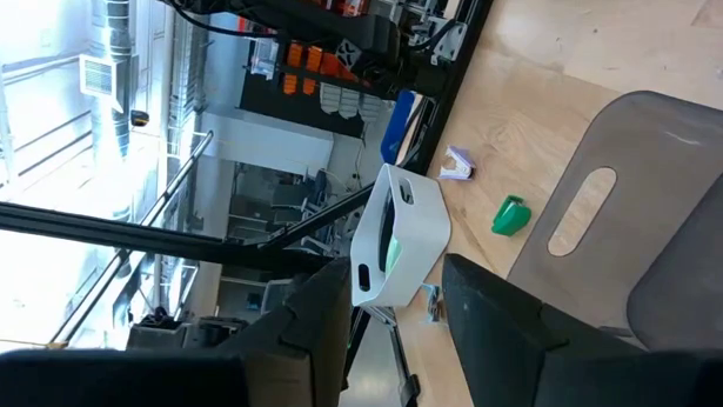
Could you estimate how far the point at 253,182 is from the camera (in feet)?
15.750

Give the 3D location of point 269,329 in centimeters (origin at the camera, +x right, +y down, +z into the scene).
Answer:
(-1.5, 2.1, 6.3)

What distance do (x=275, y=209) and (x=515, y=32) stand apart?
4398 mm

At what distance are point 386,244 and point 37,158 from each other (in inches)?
145.21

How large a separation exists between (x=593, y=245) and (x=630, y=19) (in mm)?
184

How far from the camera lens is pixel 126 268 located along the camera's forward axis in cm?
405.7

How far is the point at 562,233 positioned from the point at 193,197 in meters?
5.060

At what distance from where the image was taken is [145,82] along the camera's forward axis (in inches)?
153.21

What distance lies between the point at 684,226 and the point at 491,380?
0.210 m

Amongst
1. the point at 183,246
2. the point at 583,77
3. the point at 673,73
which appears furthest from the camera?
the point at 183,246

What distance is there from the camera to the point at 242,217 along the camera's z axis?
4.781 meters

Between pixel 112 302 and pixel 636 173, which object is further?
pixel 112 302

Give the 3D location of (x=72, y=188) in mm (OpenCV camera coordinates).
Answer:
(-2685, -136, 3466)

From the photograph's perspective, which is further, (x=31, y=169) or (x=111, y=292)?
(x=111, y=292)

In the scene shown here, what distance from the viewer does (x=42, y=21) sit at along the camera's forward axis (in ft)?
9.321

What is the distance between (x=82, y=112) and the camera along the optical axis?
11.554 ft

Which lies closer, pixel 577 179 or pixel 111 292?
pixel 577 179

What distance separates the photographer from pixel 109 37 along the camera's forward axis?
10.624 ft

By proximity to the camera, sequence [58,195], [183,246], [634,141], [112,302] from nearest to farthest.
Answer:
[634,141] < [183,246] < [58,195] < [112,302]

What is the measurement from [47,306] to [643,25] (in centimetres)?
411.1

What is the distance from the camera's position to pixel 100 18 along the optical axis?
317.4 cm

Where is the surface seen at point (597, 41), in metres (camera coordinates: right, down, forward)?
(0.193, -0.132, 0.308)

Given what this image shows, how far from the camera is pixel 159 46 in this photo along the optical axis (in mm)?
3781
